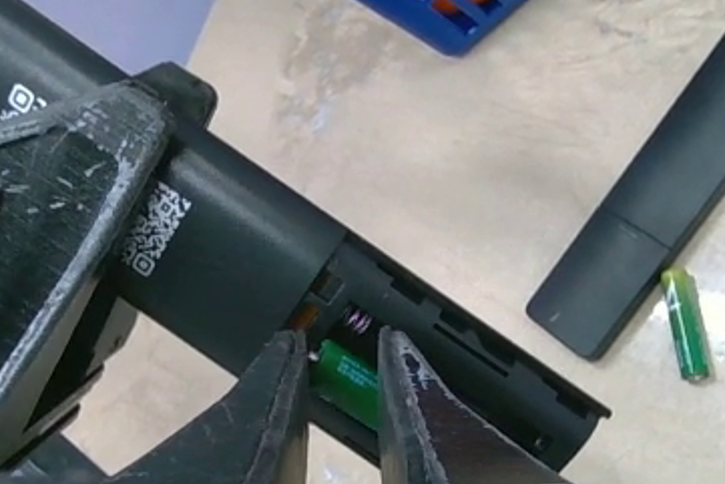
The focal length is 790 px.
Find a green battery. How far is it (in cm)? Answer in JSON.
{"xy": [677, 282], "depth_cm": 30.7}
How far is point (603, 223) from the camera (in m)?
0.329
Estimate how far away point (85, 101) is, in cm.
13.8
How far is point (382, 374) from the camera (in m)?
0.121
